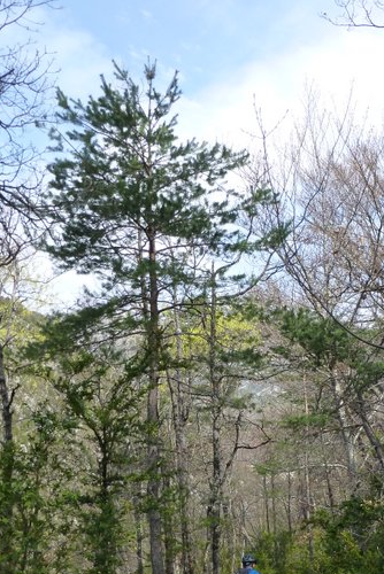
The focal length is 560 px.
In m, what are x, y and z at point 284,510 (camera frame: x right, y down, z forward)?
(5.85, 14.14, 34.08)

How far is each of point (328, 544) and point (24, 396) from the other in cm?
1497

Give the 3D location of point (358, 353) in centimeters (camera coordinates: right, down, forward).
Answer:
(243, 97, 805)

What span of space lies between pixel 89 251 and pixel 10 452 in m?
4.56

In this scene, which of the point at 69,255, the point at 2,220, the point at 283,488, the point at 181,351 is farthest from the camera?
the point at 283,488

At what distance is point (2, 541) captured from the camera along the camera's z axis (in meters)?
5.18

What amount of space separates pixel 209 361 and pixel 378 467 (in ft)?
11.8

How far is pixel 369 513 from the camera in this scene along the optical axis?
6.15 meters

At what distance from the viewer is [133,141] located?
10.3m

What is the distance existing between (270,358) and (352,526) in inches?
156

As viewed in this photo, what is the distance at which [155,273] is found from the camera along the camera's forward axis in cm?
936

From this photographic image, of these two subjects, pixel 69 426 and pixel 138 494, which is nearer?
pixel 69 426

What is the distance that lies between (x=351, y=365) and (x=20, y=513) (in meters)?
4.74

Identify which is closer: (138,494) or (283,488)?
(138,494)

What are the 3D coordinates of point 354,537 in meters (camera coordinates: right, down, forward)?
(2.28, 3.52, 7.47)

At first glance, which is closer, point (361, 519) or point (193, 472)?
point (361, 519)

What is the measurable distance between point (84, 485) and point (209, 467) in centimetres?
901

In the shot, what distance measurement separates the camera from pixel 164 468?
9763 millimetres

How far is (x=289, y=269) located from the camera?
5589 mm

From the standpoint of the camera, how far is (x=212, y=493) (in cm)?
1059

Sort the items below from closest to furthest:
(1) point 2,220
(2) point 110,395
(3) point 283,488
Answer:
(1) point 2,220 < (2) point 110,395 < (3) point 283,488

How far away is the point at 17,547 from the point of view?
16.5 feet

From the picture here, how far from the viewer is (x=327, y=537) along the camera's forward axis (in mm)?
6781
